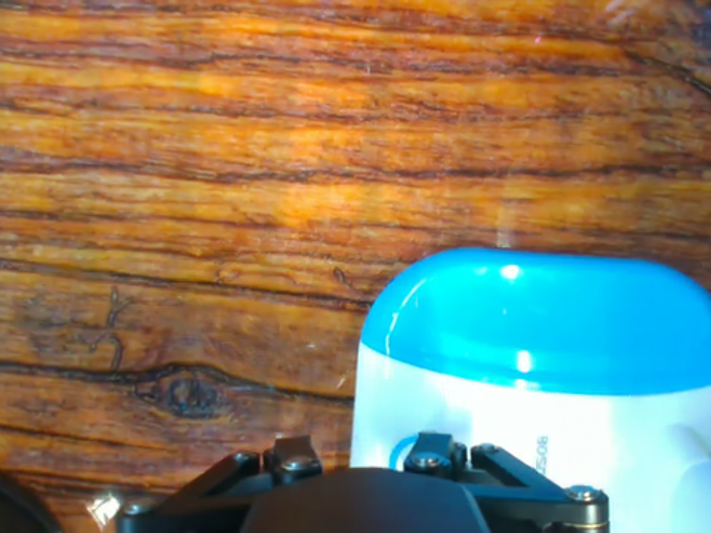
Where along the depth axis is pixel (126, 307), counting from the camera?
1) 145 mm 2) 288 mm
2
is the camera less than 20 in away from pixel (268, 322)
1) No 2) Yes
2
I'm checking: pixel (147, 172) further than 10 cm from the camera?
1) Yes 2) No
1
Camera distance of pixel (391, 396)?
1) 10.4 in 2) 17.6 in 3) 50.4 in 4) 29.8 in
1
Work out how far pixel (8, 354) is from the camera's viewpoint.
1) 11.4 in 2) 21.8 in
1
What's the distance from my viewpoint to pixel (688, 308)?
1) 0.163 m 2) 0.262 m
2
